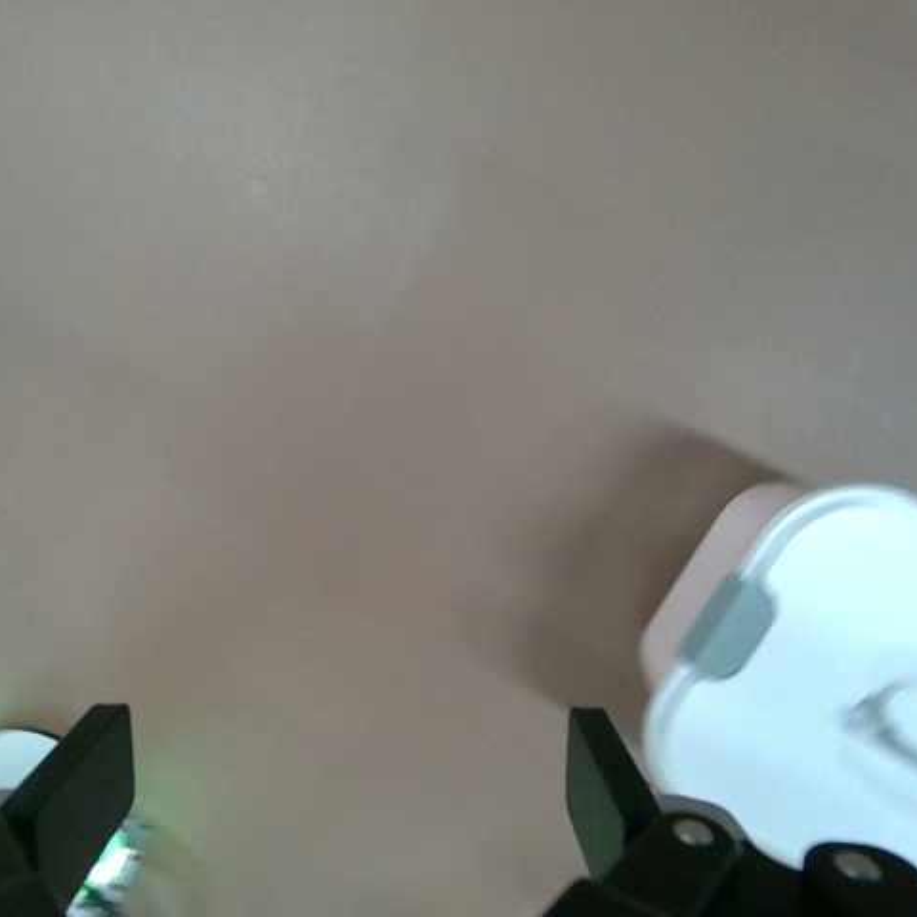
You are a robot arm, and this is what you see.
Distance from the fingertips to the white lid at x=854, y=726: 43 centimetres.
